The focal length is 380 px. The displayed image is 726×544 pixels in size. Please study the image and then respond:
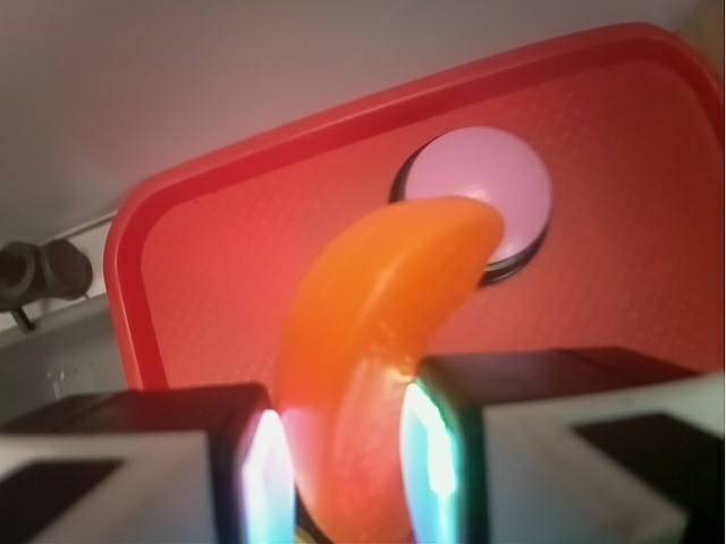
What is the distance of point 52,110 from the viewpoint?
0.174 metres

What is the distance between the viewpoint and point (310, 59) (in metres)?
0.192

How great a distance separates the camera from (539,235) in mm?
182

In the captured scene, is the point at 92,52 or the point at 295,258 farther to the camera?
the point at 295,258

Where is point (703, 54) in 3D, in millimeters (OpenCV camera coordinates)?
(234, -145, 205)

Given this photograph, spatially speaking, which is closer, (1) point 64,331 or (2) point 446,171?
(2) point 446,171

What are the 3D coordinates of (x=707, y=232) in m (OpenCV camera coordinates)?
(0.222, -0.027, 0.207)

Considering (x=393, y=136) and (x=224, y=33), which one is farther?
(x=393, y=136)

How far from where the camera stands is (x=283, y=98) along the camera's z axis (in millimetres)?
211

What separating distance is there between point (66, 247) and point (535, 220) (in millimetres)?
296

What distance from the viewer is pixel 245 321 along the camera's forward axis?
0.238m

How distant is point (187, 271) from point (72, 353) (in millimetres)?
125

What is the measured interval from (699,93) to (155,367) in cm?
39.7

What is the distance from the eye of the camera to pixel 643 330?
0.681 feet

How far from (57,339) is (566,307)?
356 millimetres

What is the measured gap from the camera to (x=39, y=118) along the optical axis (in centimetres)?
17.5

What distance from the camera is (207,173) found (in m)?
0.237

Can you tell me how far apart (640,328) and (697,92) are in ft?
0.526

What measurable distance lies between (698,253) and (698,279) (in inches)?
0.63

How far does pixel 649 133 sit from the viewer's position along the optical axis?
0.215 metres

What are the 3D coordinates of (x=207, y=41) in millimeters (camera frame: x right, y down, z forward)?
(-63, -109, 165)
